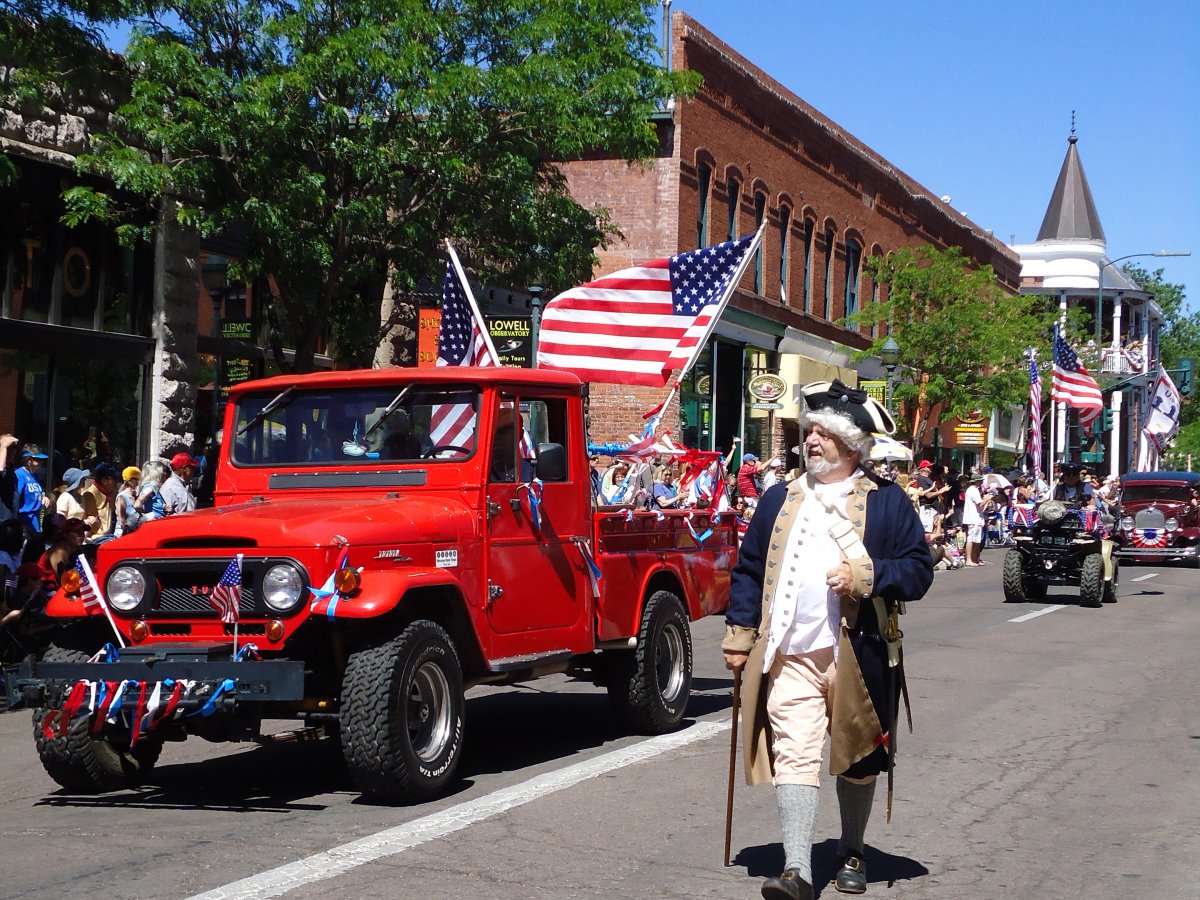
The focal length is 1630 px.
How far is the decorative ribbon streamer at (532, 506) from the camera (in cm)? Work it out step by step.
Edge pixels: (522, 483), (541, 528)
True size ≈ 27.2 cm
Size in pixels = sqrt((541 - 522)^2 + (528 - 483)^2) = 49 px
Distance from the camera = focal length * true size / size in pixels = 1630 * 27.2 / 49 = 904.8 cm
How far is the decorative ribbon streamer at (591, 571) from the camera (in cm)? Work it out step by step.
Edge pixels: (578, 537), (600, 596)
True size ≈ 36.1 cm
Size in pixels = sqrt((600 - 578)^2 + (596 - 537)^2) = 63 px
Distance from the camera = focal length * true size / size in pixels = 1630 * 36.1 / 63 = 934.0 cm
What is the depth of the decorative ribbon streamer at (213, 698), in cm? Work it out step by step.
Edge pixels: (195, 717), (234, 679)
True size ≈ 24.0 cm
Size in pixels = sqrt((234 - 195)^2 + (717 - 679)^2) = 54 px
Distance from the camera = focal length * true size / size in pixels = 1630 * 24.0 / 54 = 724.4 cm
